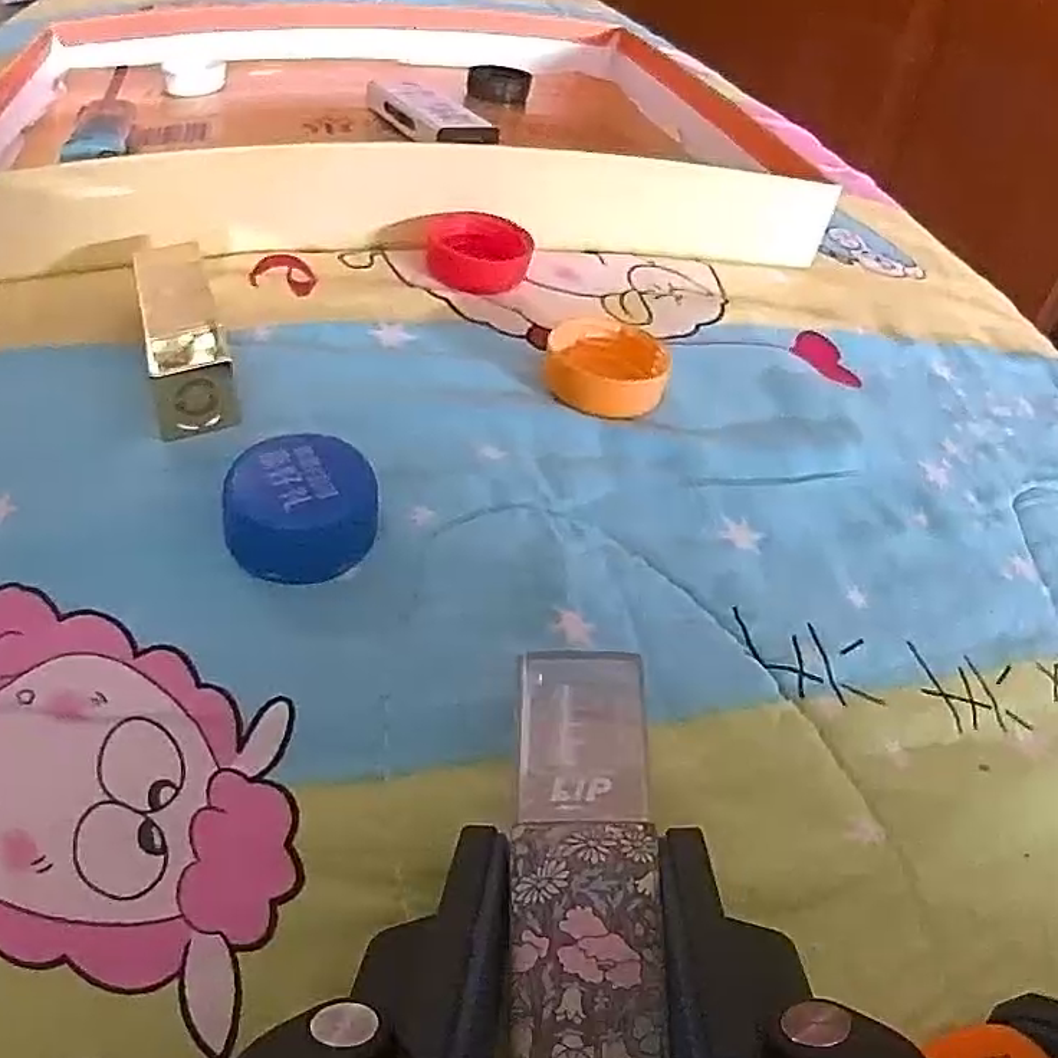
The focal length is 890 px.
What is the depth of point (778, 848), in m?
0.141
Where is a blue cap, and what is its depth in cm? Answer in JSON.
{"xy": [299, 506], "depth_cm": 15.1}
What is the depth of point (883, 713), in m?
0.165
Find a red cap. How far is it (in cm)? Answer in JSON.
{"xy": [479, 247], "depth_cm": 24.5}
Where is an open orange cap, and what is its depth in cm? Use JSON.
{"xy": [605, 367], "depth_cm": 20.8}
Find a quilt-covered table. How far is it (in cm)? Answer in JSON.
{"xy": [965, 532], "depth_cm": 21.0}
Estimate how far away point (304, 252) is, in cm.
23.1
